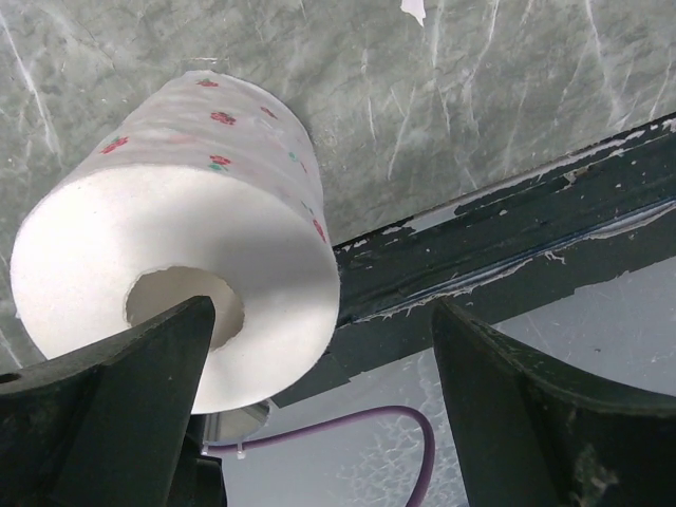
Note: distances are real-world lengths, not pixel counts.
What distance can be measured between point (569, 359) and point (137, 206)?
37.6 cm

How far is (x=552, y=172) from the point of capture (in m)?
0.257

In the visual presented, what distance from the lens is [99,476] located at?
82 mm

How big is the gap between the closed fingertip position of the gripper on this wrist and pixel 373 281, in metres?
0.140

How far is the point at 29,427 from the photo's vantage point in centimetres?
6.4

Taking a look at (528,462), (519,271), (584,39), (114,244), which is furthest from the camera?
(519,271)

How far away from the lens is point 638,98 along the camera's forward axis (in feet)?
0.778

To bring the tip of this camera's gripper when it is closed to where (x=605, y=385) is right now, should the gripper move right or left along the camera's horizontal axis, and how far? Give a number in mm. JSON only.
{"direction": "right", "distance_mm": 47}

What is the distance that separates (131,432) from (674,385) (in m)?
0.505

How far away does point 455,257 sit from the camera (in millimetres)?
284

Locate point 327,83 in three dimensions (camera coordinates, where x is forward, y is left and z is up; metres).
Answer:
(0.212, 0.005, 0.089)

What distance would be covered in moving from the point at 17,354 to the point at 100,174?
0.848ft

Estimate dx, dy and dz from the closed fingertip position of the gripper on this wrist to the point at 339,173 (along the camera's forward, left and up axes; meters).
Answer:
(0.091, 0.000, 0.067)

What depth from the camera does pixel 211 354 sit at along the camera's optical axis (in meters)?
0.152

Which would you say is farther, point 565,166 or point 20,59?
point 565,166

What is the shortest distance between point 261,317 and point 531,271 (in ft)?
0.738

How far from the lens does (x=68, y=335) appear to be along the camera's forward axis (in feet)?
0.451

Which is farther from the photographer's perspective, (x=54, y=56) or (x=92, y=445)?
(x=54, y=56)

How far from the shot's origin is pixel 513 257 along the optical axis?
0.947ft

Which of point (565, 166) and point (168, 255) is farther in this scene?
point (565, 166)

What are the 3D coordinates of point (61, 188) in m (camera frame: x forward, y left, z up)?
(0.109, 0.074, 0.018)

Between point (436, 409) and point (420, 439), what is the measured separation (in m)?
0.051

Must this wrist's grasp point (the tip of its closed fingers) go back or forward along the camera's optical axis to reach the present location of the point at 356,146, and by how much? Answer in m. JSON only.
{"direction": "forward", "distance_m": 0.084}

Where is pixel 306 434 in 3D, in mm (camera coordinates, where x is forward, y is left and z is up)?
(368, 27, -159)

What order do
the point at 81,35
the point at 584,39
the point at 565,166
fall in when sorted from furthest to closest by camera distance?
the point at 565,166, the point at 584,39, the point at 81,35

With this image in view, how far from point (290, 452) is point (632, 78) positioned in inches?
15.33

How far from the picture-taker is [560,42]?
21.4 cm
